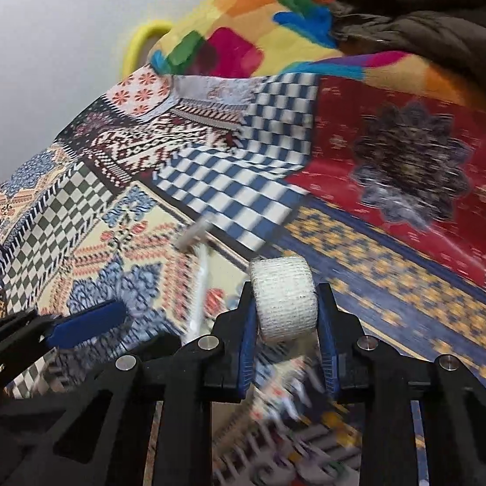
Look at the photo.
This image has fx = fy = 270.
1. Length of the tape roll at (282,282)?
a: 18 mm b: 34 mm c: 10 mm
b
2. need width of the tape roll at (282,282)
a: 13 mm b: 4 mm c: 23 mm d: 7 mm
c
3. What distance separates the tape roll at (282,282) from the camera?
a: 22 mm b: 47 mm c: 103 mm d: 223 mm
c
